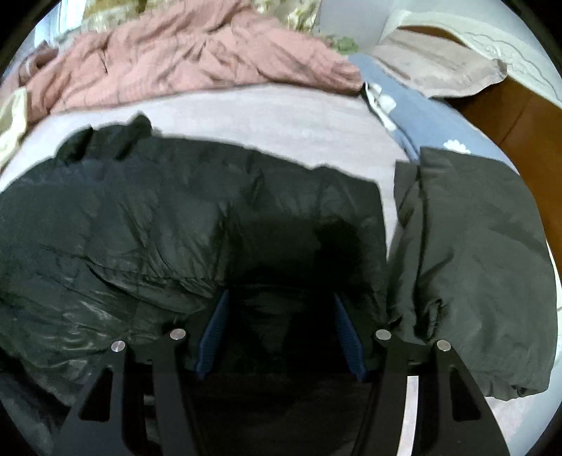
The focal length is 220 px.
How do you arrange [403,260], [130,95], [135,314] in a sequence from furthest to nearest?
[130,95] → [403,260] → [135,314]

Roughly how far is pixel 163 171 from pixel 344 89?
0.395 meters

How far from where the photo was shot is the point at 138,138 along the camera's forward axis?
178mm

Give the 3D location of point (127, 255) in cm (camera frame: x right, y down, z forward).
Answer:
(-9.7, 1.2, 11.2)

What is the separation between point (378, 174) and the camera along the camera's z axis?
0.251 m

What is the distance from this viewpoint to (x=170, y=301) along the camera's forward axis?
0.355 feet

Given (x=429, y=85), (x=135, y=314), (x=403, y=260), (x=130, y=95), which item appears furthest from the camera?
(x=429, y=85)

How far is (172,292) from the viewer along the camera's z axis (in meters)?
0.111

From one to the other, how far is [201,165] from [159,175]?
0.035 metres

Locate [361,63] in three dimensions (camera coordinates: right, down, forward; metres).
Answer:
(0.226, -0.481, 0.425)

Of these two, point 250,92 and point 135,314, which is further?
point 250,92

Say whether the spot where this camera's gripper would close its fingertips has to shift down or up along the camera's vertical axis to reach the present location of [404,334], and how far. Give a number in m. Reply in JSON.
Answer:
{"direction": "down", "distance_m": 0.032}

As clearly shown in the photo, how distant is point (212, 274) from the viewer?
11.7 centimetres

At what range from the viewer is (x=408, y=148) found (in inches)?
11.49

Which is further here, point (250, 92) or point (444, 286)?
point (250, 92)

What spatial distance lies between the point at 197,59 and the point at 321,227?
0.402 m

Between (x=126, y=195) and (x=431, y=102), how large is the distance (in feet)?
1.827

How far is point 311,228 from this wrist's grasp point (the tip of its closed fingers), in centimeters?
4.4

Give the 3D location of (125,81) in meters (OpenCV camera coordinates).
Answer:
(-0.290, -0.291, 0.244)

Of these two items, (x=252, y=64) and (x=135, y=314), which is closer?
(x=135, y=314)

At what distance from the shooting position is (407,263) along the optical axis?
0.473ft

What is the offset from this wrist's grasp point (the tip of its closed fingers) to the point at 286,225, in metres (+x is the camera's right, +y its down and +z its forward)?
(0.003, -0.043, 0.001)

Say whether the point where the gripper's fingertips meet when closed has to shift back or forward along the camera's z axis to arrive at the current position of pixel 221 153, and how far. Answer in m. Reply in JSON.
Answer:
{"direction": "forward", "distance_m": 0.042}

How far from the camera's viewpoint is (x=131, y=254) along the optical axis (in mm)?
113

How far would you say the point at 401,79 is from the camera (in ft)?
1.169

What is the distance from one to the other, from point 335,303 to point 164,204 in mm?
125

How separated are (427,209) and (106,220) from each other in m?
0.264
